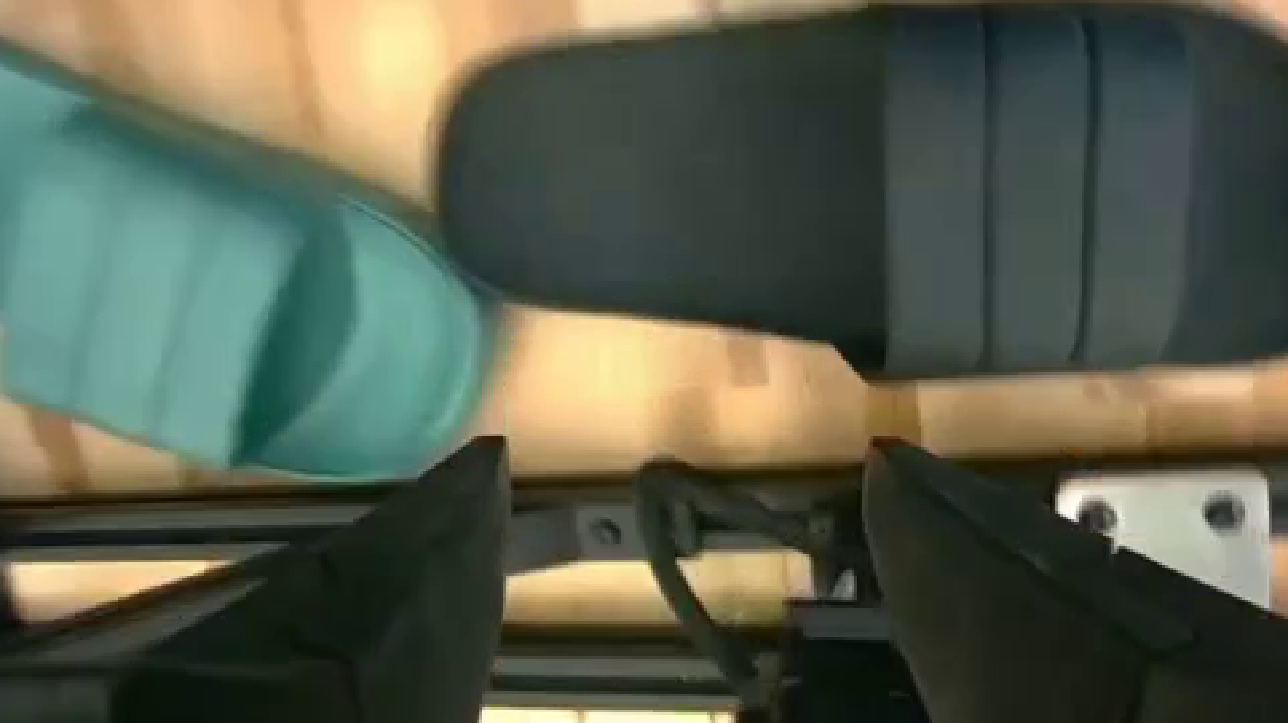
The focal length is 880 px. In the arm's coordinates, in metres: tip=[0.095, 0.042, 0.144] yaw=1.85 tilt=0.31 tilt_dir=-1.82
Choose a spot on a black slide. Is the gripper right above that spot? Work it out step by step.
Black slide: pixel (1002, 186)
Spot straight below the gripper: (796, 296)
Error right in the picture ~ 0.044 m
Error up in the picture ~ 0.031 m
Picture right, in the arm's axes = (cos(yaw), sin(yaw)) = (cos(1.85), sin(1.85)) = (-0.276, 0.961)
Picture up, in the arm's axes = (-sin(yaw), cos(yaw)) = (-0.961, -0.276)
Move = error right * picture right + error up * picture up = 0.044 * (-0.276, 0.961) + 0.031 * (-0.961, -0.276) = (-0.042, 0.034) m
New position = tip + move = (0.095, 0.042) + (-0.042, 0.034) = (0.053, 0.076) m
Distance to move = sqrt((-0.042)**2 + 0.034**2) = 0.054 m
Lined up (within 0.02 m)? 0.054 >= 0.02, so no
